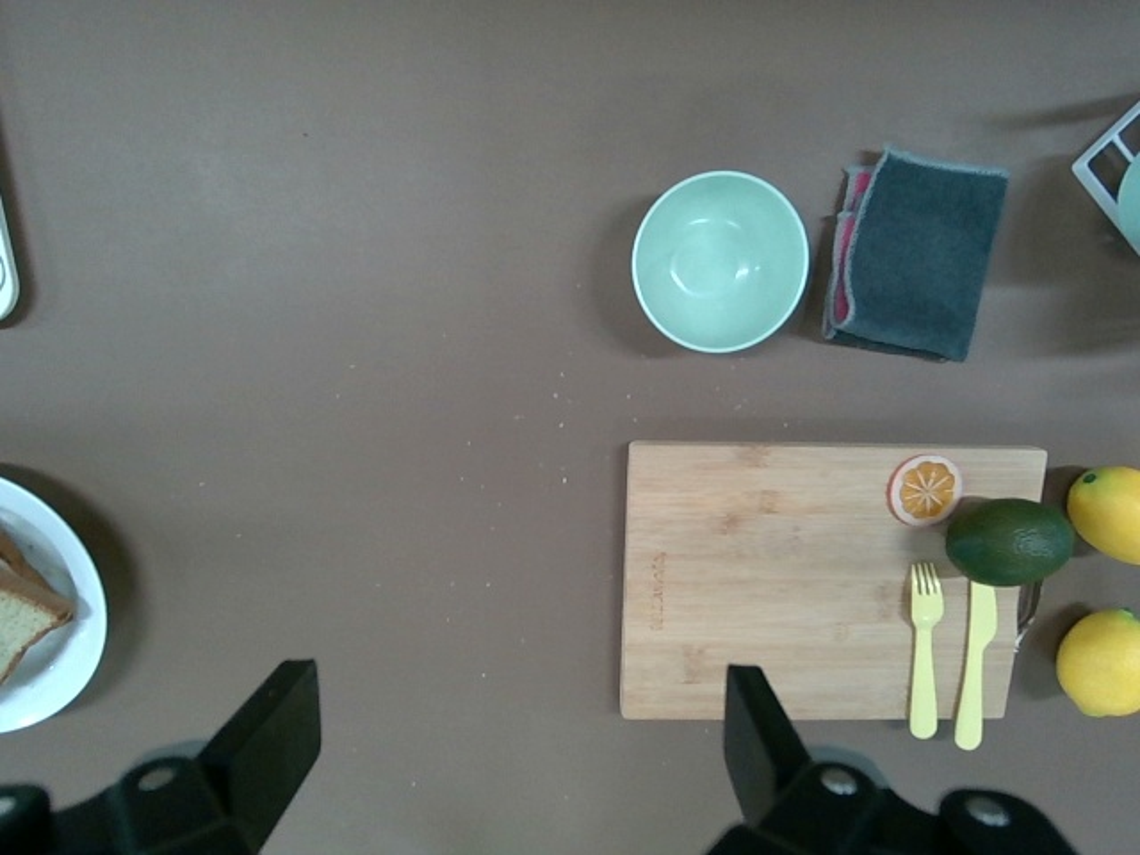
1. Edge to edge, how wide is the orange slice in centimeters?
5.8
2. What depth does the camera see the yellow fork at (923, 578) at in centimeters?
54.7
